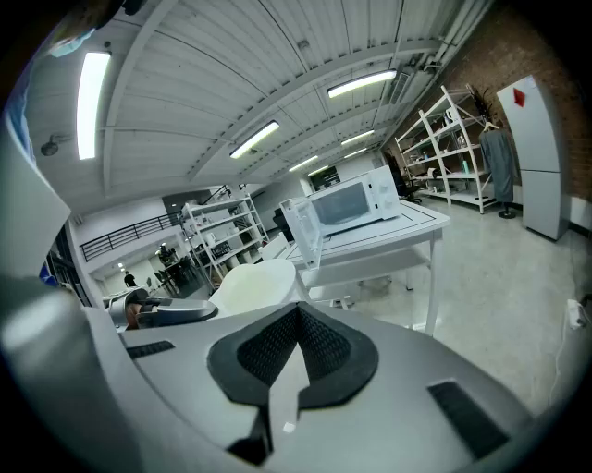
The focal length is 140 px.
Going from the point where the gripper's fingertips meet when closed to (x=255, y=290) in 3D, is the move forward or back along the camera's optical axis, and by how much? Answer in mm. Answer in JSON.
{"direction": "forward", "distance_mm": 56}

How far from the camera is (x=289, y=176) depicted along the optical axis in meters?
4.699

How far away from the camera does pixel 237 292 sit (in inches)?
6.37

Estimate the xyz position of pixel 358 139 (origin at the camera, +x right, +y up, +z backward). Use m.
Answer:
(2.177, 3.420, -4.238)

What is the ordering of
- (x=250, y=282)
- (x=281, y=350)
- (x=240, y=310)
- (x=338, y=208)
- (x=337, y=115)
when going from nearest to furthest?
(x=281, y=350) < (x=240, y=310) < (x=250, y=282) < (x=338, y=208) < (x=337, y=115)

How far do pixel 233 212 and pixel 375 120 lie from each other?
5.371 metres

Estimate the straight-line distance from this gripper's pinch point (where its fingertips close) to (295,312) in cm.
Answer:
1.3

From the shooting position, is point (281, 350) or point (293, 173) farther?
point (293, 173)

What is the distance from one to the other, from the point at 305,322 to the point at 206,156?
348.4 cm

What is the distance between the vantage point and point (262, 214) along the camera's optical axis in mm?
4924

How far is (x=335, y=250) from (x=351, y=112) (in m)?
4.076

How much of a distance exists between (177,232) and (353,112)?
5459mm

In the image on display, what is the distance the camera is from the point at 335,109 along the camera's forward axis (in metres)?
2.593

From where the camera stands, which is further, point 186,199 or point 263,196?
point 263,196

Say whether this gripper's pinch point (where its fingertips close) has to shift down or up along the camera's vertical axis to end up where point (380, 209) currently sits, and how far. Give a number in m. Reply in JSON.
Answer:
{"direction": "up", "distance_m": 0.175}

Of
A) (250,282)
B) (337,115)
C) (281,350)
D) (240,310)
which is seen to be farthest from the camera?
(337,115)

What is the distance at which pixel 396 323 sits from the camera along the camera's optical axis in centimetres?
77.1

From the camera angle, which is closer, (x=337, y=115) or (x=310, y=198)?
(x=310, y=198)

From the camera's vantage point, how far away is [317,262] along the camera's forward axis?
0.452 m

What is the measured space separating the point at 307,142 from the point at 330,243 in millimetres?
4300

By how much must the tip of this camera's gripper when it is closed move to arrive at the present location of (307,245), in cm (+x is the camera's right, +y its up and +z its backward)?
(3.6, 2.0, -31.9)

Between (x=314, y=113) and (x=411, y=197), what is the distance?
3.225m

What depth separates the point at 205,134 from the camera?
1870 millimetres

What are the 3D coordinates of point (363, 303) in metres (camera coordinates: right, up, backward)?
(0.586, -0.612, -1.101)

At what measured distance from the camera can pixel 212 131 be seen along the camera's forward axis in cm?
189.7

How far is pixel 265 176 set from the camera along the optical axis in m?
4.934

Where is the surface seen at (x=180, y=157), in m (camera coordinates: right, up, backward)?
(-2.298, 1.519, -2.054)
